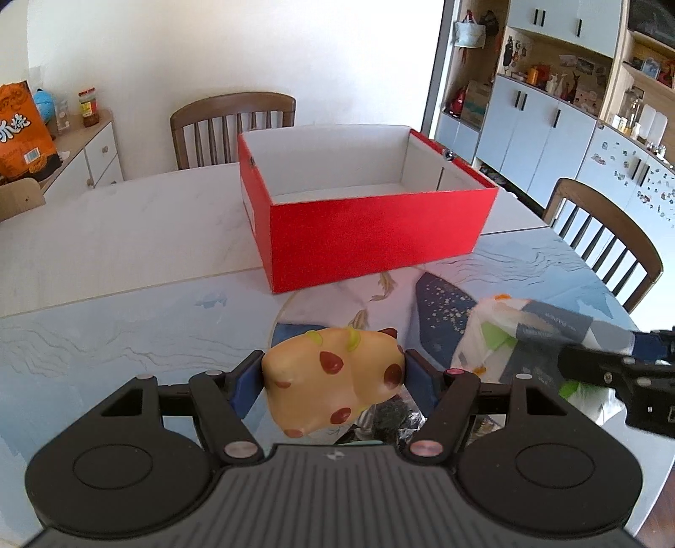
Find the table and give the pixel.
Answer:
[127,236]

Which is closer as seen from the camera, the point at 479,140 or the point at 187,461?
the point at 187,461

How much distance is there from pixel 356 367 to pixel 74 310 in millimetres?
345

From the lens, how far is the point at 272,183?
0.450 meters

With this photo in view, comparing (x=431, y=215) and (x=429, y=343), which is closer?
(x=429, y=343)

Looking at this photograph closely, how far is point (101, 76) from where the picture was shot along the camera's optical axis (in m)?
0.694

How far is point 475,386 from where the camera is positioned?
0.087m

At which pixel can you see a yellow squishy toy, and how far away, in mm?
(333, 380), 127 mm

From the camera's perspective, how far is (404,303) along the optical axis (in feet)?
1.099

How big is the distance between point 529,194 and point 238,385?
8.283 feet

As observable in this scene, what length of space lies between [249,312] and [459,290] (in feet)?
0.788

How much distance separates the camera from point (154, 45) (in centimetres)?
71.1

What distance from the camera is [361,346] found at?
0.137m

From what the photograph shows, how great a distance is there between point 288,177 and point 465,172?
255mm

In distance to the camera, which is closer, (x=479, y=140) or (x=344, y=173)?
(x=344, y=173)

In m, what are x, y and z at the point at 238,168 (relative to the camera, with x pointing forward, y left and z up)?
(0.534, 0.173, 0.204)

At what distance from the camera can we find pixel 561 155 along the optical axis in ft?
5.279

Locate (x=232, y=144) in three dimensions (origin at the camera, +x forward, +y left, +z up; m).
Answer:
(1.050, 0.371, 0.500)

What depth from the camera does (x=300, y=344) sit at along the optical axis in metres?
0.133
